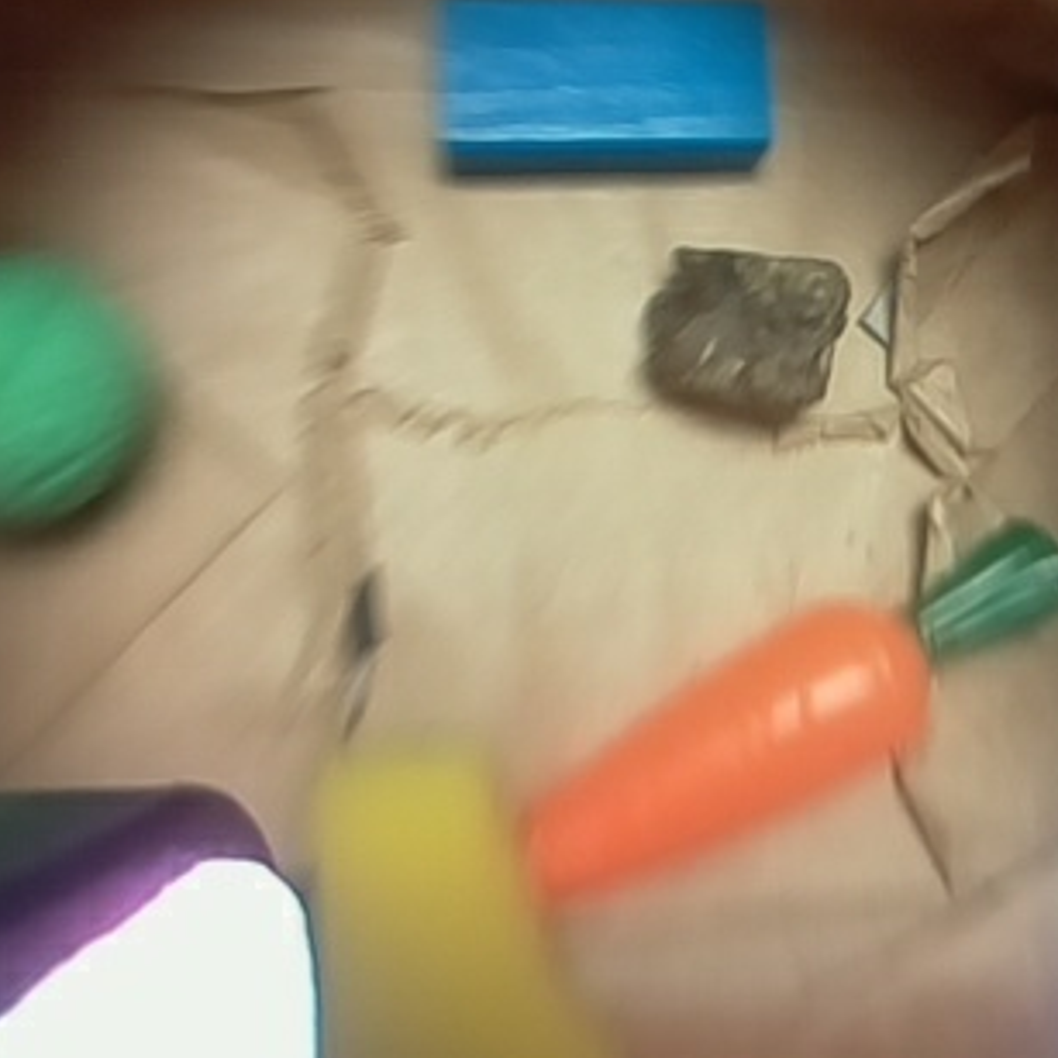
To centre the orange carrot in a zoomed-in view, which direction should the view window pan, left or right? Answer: Right
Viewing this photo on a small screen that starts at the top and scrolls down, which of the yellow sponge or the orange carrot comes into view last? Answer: The yellow sponge
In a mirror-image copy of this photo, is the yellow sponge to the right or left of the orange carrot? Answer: Right
